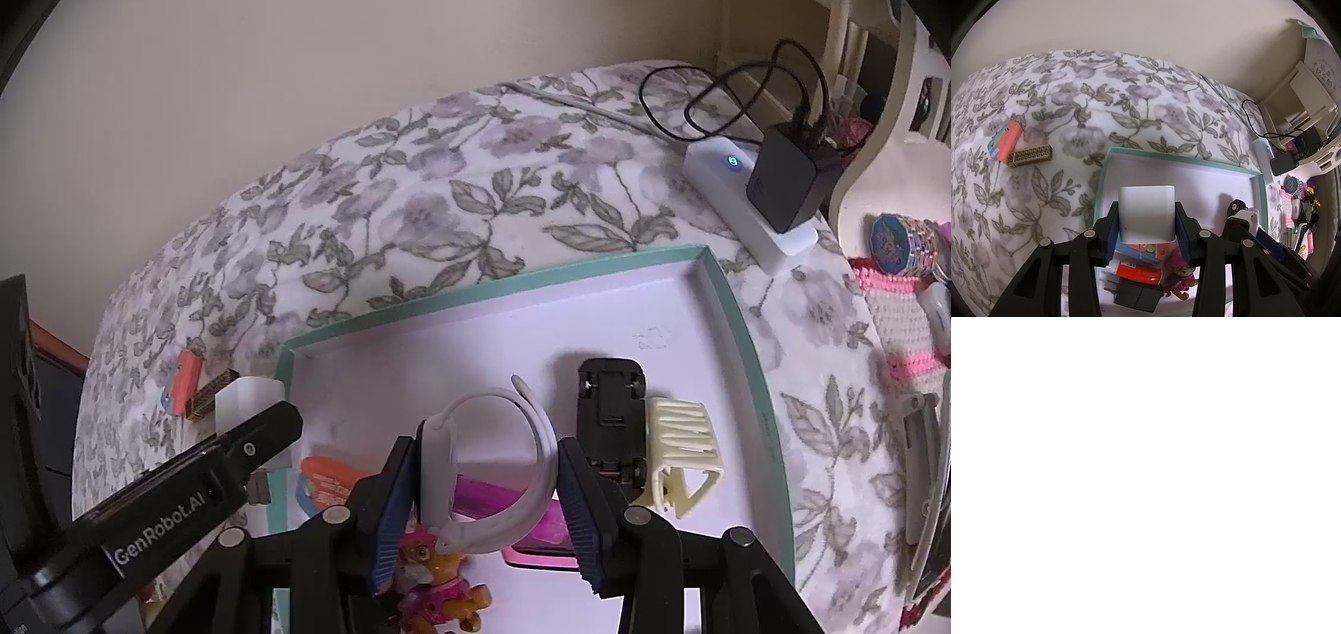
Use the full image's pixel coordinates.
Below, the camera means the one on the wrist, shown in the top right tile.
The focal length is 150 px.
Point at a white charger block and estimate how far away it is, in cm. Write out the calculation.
Location: (1146, 214)
Opposite edges: (1118, 215), (1174, 214)
Size in the image = √((1174 - 1118)² + (215 - 214)²) = 56 px
Actual size ≈ 4.0 cm
Distance from the camera = focal length × actual size / size in the image = 150 × 4.0 / 56 = 10.7 cm
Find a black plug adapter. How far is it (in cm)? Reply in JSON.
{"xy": [1137, 296], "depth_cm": 12.3}
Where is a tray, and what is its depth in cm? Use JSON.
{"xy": [1180, 159], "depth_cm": 20.7}
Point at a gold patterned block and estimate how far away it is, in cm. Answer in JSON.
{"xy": [1029, 159], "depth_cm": 16.5}
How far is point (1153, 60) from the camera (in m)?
0.323
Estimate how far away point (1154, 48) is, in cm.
31.2
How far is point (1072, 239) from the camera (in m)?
0.159
